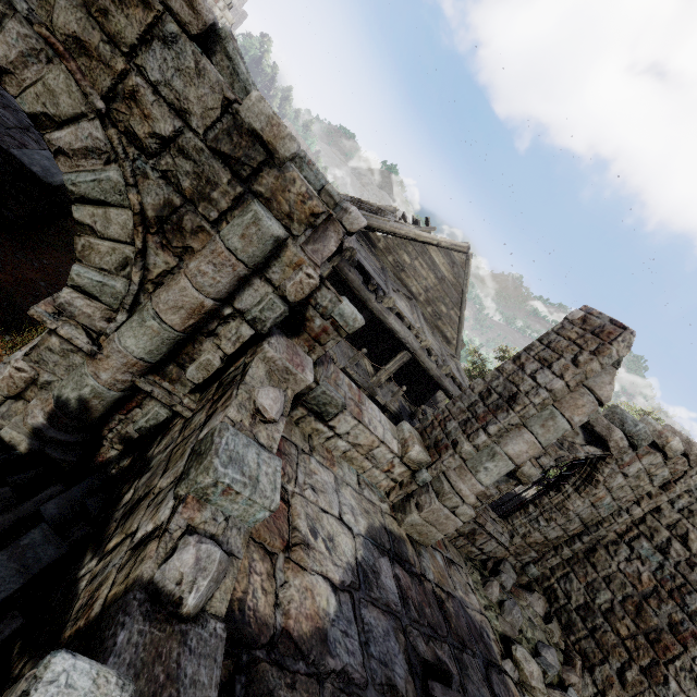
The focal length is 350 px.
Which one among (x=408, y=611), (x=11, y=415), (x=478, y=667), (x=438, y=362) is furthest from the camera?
(x=438, y=362)

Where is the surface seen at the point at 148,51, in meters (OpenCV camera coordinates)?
(-1.60, -2.37, 2.79)

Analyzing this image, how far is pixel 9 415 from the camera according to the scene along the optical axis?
12.7ft

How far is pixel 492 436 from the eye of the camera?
21.6ft

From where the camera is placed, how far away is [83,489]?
4047 mm

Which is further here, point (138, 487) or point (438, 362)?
point (438, 362)

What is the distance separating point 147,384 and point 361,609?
12.0ft

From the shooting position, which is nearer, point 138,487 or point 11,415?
point 138,487

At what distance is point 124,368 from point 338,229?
282 cm

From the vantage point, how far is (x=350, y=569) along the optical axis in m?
4.58

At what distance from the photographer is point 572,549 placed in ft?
29.6

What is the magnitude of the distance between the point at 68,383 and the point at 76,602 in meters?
2.15

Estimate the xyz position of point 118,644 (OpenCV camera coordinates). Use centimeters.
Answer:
(-129, 166, 196)

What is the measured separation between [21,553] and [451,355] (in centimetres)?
1486

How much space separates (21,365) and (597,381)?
8.28 meters

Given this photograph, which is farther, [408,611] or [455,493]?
[455,493]

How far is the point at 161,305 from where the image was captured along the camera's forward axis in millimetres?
3502

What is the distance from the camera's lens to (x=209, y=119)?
305cm

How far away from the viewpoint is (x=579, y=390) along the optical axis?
623 centimetres

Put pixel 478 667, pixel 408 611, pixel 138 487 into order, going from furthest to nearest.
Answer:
pixel 478 667 → pixel 408 611 → pixel 138 487

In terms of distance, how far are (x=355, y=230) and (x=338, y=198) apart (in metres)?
1.07

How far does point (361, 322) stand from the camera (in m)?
5.04

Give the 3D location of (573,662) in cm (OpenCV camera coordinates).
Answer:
(495, 691, 766)
